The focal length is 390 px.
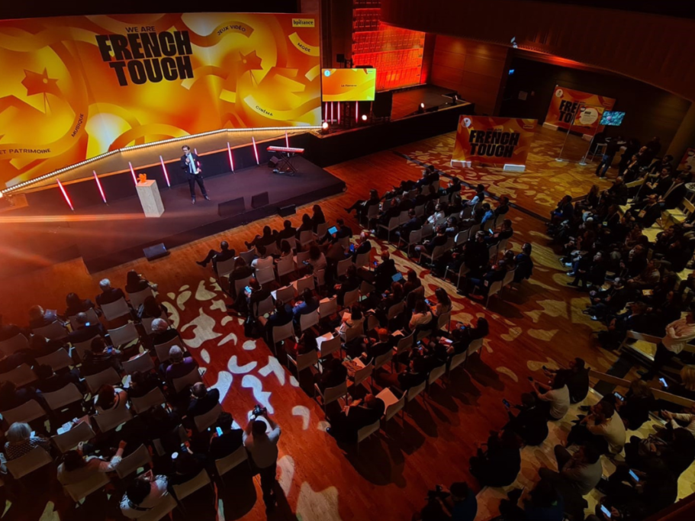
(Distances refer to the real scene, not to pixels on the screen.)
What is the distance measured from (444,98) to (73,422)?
17.1 meters

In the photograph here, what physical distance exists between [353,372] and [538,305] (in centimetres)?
428

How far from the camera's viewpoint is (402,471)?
5.06m

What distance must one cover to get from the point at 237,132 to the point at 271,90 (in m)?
1.78

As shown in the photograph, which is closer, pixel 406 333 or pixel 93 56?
pixel 406 333

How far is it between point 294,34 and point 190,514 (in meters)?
12.7

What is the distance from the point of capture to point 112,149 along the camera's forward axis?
11.3 meters

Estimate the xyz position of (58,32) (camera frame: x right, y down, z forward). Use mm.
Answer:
(-6694, -5286, 9241)

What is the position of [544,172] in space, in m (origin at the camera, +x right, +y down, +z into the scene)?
(6.62, -2.97, 13.12)

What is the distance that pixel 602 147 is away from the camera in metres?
13.8

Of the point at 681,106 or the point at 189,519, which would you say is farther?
the point at 681,106

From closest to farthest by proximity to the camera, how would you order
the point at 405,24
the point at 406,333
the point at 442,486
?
the point at 442,486 → the point at 406,333 → the point at 405,24

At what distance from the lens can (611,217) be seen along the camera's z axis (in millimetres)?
9076

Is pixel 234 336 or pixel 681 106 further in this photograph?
pixel 681 106

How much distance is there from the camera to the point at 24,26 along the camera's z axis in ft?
28.9

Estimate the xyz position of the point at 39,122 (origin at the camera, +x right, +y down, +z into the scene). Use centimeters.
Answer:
(-742, -333, 962)

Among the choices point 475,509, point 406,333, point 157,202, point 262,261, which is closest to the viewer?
point 475,509

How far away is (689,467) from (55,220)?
1278 cm

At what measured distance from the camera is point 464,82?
17.6 metres

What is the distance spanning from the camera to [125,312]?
689 cm

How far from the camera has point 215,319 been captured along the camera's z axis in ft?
24.1

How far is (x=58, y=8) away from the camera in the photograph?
31.1 feet

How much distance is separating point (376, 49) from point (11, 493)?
17.4 meters
